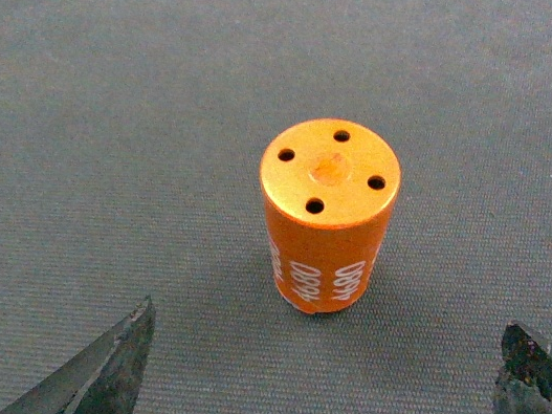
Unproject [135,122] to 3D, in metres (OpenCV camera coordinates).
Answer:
(-0.092, -0.055, 0.278)

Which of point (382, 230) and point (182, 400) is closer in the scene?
point (382, 230)

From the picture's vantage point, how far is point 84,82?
307mm

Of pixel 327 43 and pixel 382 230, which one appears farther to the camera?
pixel 327 43

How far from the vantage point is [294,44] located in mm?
324

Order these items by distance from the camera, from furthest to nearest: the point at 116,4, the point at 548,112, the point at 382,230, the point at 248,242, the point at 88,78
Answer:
the point at 116,4 → the point at 88,78 → the point at 548,112 → the point at 248,242 → the point at 382,230

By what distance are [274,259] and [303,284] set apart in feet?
0.05

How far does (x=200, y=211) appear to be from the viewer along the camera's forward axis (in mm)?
230

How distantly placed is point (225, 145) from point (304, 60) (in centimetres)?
10.0

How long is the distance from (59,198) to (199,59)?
0.15 m

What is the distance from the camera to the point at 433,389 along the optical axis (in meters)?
0.17

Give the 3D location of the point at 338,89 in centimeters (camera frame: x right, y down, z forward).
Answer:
(4.2, -7.9, 28.9)

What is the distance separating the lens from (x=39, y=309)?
0.656 ft

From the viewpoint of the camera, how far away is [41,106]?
293 millimetres

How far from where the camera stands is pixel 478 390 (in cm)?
17.1

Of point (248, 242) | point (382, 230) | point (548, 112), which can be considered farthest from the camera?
point (548, 112)

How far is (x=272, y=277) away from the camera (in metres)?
0.20

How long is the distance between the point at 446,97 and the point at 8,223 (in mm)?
277

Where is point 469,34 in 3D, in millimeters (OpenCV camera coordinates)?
(147, -131, 325)

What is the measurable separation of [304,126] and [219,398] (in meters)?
0.12

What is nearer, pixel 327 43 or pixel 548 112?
pixel 548 112

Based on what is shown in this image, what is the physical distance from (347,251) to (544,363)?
0.07 m

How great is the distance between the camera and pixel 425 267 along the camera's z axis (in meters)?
0.20
